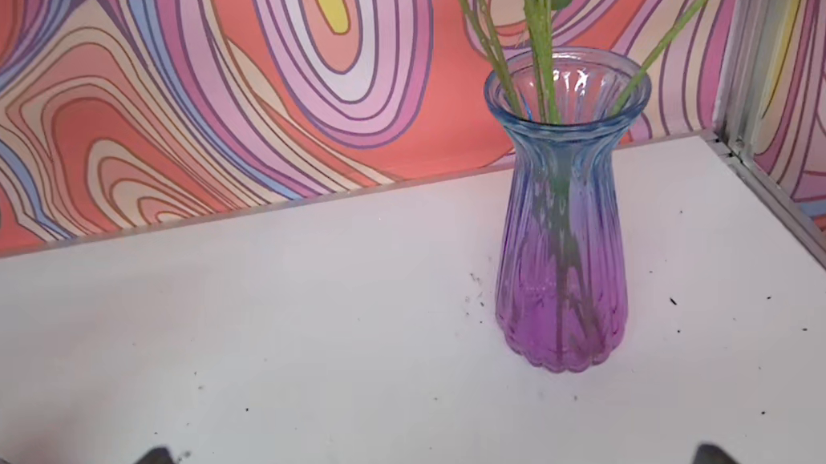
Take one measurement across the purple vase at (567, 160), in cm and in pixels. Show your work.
Actual size ~ 23.1 cm
Edges: (567, 48), (567, 370)
Apparent size = 370 - 48 = 322 px
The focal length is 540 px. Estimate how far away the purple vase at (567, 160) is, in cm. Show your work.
Distance = focal length * actual size / apparent size = 540 * 23.1 / 322 = 38.7 cm
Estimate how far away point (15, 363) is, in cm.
51.4
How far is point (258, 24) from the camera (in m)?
0.577
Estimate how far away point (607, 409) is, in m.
0.401
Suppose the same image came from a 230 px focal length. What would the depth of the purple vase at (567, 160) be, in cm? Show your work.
Distance = focal length * actual size / apparent size = 230 * 23.1 / 322 = 16.5 cm
